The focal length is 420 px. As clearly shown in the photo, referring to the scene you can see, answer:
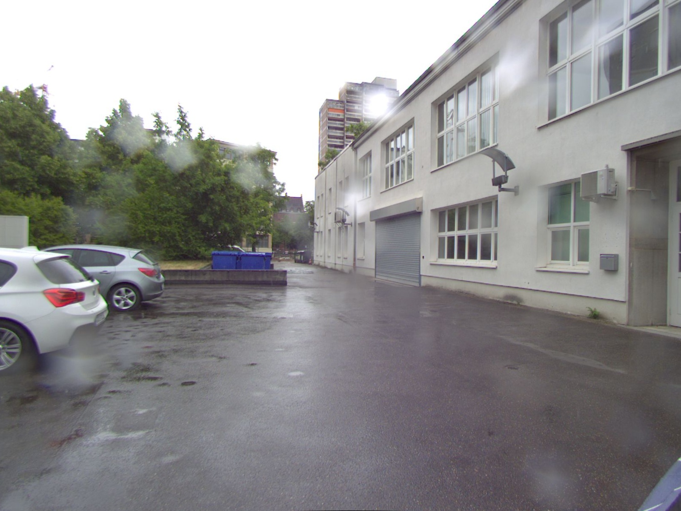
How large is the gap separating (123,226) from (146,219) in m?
1.16

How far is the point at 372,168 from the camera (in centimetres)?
2521

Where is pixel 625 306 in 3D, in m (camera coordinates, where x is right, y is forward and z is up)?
(5.83, 8.50, -1.01)

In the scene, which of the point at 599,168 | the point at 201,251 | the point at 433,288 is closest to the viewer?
the point at 599,168

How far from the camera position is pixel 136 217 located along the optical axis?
22.5m

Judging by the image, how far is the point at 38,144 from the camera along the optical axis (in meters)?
33.1

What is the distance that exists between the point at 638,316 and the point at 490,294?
16.8 feet

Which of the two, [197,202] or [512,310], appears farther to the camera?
[197,202]

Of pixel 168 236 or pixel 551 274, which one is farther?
pixel 168 236

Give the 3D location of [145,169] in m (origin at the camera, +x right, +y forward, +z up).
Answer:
(-11.30, 24.79, 4.80)

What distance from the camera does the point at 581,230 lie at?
10.1 metres

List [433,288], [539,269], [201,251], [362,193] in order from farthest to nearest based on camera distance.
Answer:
[362,193] → [201,251] → [433,288] → [539,269]

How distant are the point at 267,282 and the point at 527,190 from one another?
31.5 feet

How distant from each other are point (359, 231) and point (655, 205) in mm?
20684

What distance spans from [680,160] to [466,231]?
24.2ft

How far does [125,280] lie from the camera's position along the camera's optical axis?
32.7 ft

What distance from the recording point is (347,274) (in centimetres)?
2686

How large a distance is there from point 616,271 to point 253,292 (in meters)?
10.5

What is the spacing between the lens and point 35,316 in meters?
5.06

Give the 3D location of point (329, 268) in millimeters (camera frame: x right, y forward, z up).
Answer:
(-866, 33496, -1031)

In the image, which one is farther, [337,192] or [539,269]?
[337,192]

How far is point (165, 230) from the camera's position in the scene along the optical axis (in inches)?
885

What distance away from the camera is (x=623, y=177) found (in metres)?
8.49
